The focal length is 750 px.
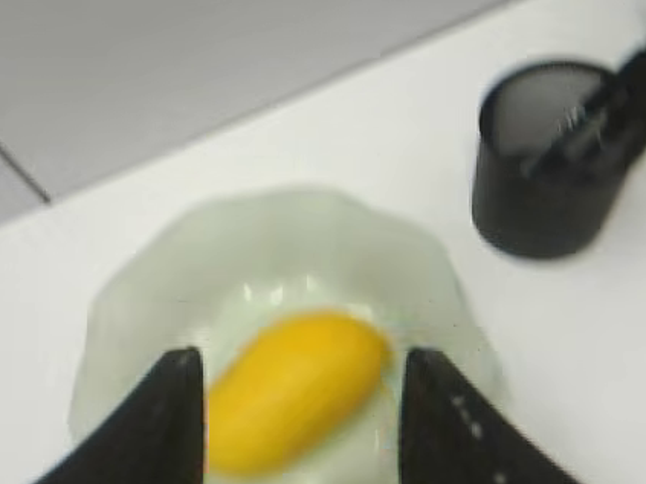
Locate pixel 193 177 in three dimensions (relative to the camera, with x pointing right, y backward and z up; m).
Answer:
(-0.088, -0.501, 0.043)

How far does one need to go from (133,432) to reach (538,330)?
0.37 meters

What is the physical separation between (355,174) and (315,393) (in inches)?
6.76

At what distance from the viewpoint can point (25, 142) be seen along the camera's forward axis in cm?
45.6

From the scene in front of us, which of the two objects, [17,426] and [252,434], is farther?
[17,426]

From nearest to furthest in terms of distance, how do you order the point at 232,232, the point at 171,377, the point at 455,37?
the point at 171,377, the point at 232,232, the point at 455,37

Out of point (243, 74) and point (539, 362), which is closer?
point (539, 362)

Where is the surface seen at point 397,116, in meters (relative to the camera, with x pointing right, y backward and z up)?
(0.050, -0.502, 0.084)

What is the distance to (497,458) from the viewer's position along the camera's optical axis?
0.09m

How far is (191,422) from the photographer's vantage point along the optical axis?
4.23 inches

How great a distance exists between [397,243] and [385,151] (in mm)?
89

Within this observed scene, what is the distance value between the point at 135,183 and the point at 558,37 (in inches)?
11.96

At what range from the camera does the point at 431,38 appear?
1.731ft

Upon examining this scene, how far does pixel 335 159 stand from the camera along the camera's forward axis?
49.3cm

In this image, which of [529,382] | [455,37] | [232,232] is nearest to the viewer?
[529,382]

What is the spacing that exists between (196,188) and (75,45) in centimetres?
12.6

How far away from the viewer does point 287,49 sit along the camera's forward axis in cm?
49.1

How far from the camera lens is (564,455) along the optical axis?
40.3 cm

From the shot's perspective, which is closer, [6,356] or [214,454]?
[214,454]

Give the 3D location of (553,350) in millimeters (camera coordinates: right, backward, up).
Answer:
(126, -426, -59)

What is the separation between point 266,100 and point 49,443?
259mm

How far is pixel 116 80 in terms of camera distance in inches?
17.62

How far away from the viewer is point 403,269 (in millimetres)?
426
